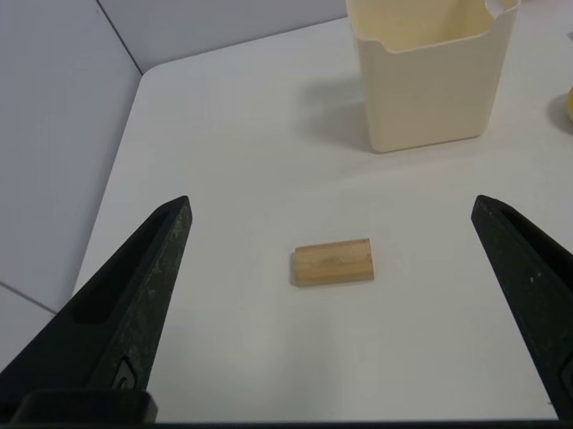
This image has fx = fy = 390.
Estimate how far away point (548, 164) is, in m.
0.331
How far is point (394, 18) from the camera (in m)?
0.355
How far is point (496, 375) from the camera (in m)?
0.248
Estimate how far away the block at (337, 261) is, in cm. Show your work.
Actual size: about 6.2 cm
Opposite edges: (294, 267), (372, 258)
Apparent size = sqrt((372 - 294)^2 + (267 - 258)^2) = 79 px
Depth = focal length * actual size / apparent size = 390 * 6.2 / 79 = 30.6 cm
